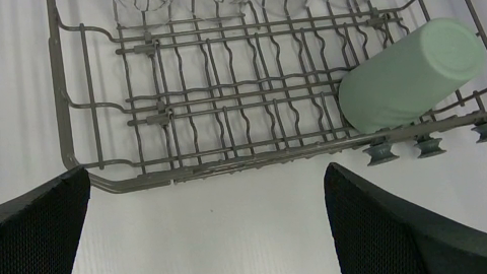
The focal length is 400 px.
If I draw an arrow from the gripper to the green cup at (411,76), does it point left or right?
Answer:
right
With pixel columns counted from the left edge, is the centre column minus the green cup at (411,76)'s column negative or positive?
Answer:
negative
Relative to the rack at (59,112), is steering to the left a move toward or away from it?
Answer:
toward
